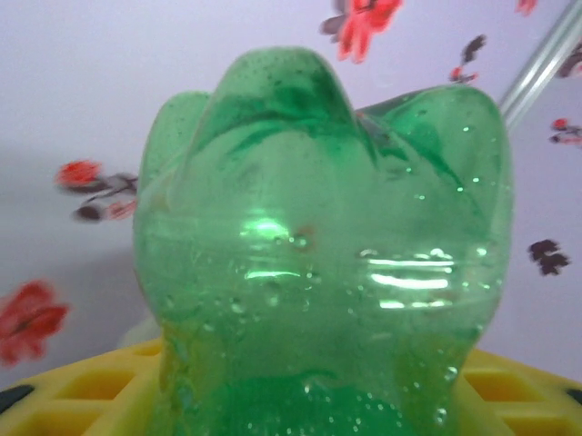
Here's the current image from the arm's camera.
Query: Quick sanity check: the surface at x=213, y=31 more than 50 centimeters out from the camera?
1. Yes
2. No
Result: 2
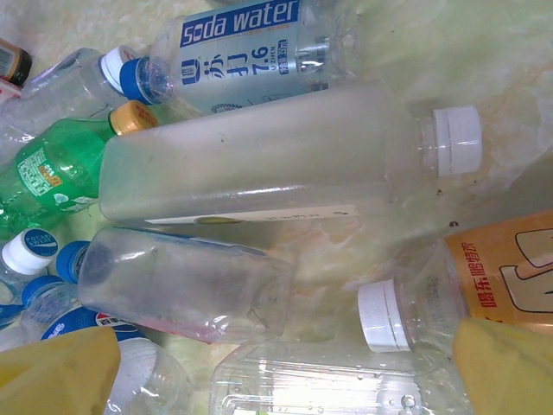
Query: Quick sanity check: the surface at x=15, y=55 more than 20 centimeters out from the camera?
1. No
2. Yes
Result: 2
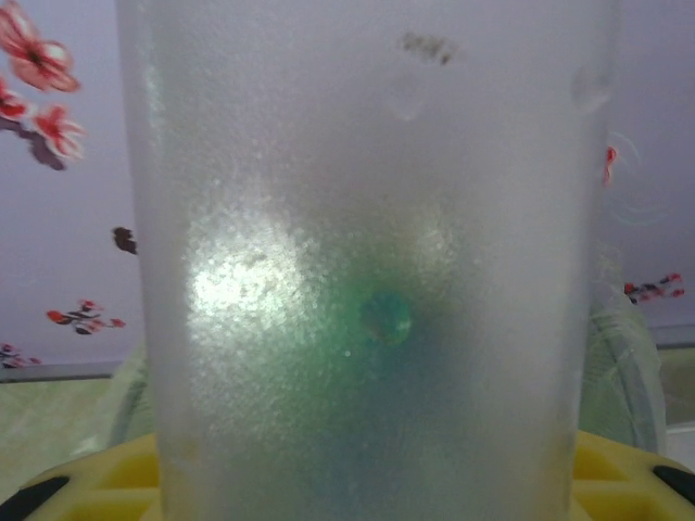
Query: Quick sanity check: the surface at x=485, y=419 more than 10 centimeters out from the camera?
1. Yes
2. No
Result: 2
